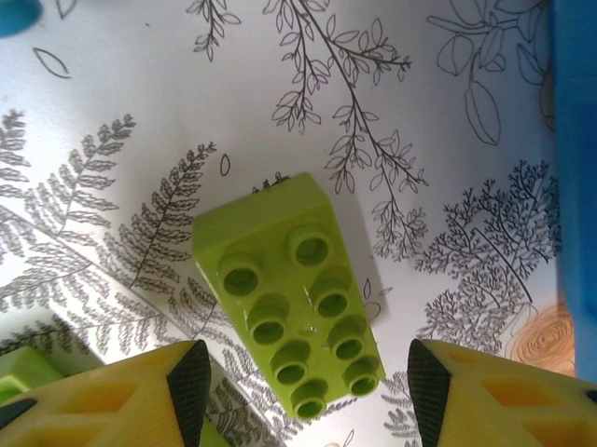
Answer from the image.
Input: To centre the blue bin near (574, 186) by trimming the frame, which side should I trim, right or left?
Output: left
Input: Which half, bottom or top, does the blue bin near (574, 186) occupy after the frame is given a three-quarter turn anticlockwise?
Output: bottom
